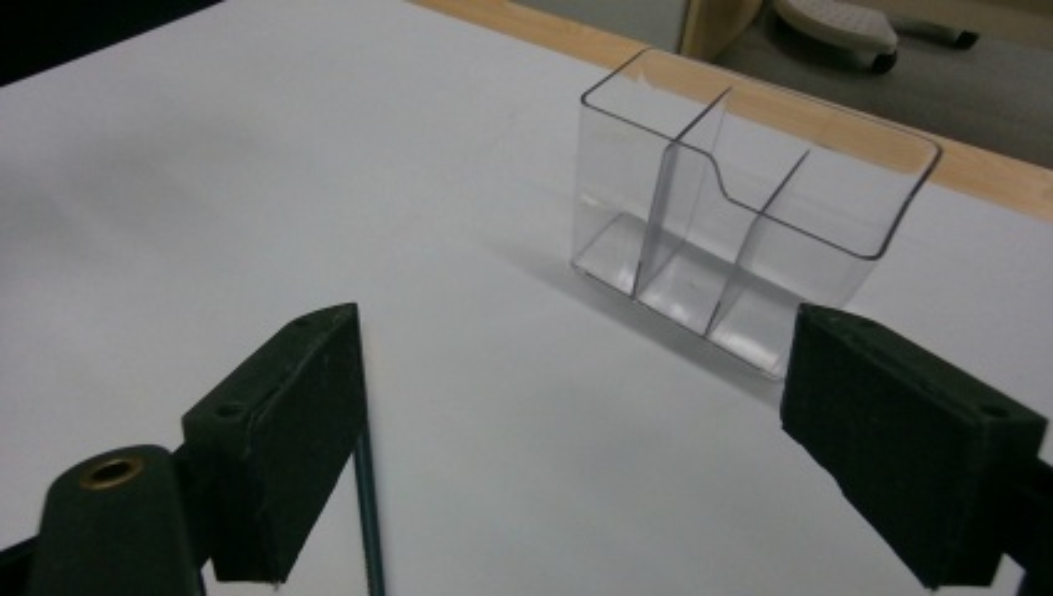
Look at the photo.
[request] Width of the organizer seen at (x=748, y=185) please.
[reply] About 4.9 in, judging by the image.
